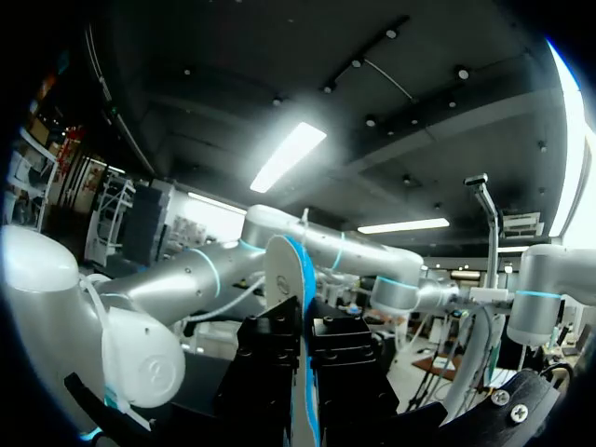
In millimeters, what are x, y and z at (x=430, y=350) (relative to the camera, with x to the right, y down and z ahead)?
(2382, 2275, 2585)

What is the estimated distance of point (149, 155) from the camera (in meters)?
3.473

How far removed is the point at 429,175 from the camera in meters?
2.573

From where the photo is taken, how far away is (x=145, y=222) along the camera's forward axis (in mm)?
1346

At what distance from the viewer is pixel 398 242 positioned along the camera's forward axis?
511.0 centimetres

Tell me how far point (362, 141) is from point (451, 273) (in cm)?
483.5

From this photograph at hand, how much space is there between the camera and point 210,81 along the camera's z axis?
1.777 m

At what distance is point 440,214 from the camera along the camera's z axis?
11.584 feet

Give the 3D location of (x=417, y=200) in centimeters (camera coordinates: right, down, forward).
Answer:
(223.0, -55.8, 336.4)

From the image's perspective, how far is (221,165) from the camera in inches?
147.62

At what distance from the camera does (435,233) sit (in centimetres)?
429.8

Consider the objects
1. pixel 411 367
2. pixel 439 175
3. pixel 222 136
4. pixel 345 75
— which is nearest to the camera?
pixel 345 75

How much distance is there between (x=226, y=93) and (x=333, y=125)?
4.926ft

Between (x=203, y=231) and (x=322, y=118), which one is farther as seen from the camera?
(x=203, y=231)

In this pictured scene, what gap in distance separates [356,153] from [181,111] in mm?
2845

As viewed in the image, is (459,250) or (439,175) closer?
(439,175)

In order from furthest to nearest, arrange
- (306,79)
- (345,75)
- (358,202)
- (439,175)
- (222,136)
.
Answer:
(358,202)
(222,136)
(439,175)
(306,79)
(345,75)

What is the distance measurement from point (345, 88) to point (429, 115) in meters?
0.943

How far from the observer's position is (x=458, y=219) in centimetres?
344.4

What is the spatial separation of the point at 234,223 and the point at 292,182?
201.2 centimetres

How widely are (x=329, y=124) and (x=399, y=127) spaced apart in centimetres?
91.3

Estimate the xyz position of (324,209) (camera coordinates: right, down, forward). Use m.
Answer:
(0.506, -0.463, 4.715)

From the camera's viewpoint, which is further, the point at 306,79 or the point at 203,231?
the point at 203,231
